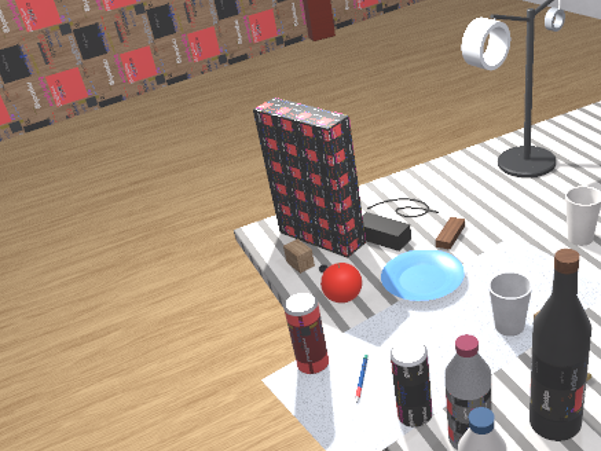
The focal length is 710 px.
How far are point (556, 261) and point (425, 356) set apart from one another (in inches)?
9.34

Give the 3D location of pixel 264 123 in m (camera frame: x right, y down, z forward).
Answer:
(-0.065, -0.192, 1.366)

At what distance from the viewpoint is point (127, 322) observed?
94.02 inches

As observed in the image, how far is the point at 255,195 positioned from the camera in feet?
9.664

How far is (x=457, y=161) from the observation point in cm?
166.1

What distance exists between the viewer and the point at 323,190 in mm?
1348

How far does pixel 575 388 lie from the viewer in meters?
0.899

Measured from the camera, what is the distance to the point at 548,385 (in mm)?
905

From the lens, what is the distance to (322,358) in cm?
114.1

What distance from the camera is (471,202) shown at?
1.503m

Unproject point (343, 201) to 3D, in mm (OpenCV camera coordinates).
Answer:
(81, -46, 1344)

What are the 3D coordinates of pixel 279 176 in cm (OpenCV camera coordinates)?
(-3.9, -9.6, 142.0)

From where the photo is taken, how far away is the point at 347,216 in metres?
1.367
